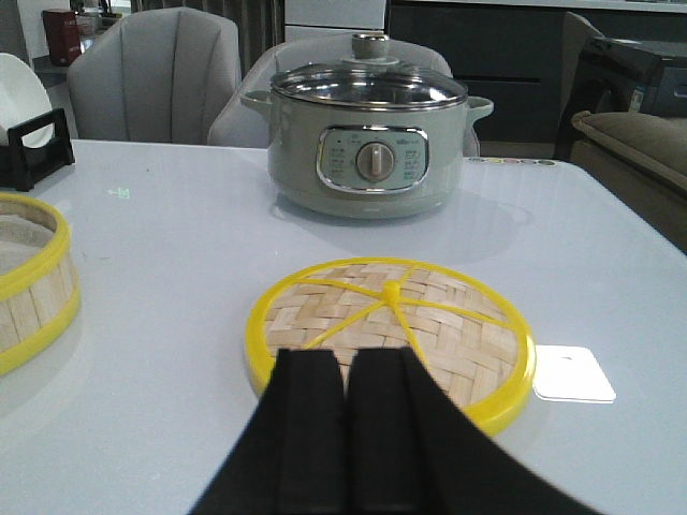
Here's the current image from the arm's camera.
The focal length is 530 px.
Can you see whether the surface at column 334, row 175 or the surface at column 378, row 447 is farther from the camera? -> surface at column 334, row 175
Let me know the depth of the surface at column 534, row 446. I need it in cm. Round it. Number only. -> 33
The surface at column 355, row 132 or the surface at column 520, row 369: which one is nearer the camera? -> surface at column 520, row 369
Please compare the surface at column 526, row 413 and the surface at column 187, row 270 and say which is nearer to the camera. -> surface at column 526, row 413
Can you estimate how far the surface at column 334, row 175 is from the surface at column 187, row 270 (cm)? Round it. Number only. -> 18
